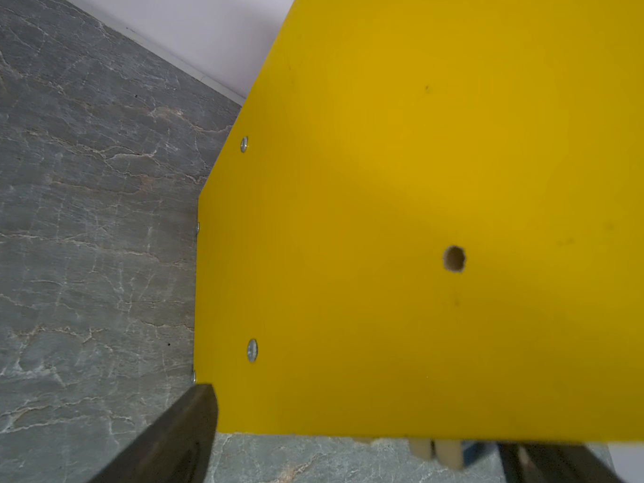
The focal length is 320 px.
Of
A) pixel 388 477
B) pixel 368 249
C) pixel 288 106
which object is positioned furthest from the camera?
pixel 388 477

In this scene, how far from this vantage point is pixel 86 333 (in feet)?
0.85

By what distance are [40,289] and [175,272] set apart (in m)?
0.09

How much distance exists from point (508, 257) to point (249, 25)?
41.8cm

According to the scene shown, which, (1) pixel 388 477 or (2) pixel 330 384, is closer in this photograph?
(2) pixel 330 384

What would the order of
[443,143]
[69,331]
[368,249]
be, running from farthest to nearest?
[69,331], [368,249], [443,143]

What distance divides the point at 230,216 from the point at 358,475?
0.27 m

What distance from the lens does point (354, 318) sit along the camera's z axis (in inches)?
4.21

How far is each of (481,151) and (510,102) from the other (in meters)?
0.01

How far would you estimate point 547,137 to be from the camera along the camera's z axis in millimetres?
59

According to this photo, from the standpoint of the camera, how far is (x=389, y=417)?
0.295 feet

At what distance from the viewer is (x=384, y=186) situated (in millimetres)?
99

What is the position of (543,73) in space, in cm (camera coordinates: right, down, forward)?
(4.6, -3.3, 6.0)

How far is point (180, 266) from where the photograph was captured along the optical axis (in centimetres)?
31.1

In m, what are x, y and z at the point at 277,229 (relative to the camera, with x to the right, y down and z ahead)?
(-0.022, -0.006, 0.166)

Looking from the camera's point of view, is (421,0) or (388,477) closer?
(421,0)

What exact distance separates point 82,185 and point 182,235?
0.09 meters

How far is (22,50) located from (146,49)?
0.363ft

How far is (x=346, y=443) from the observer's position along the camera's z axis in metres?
0.33

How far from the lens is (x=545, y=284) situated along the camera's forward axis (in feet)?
0.19

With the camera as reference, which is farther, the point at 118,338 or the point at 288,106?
the point at 118,338

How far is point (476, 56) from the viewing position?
2.91 inches

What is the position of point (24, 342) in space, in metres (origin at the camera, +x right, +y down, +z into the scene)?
(-0.204, 0.064, 0.241)
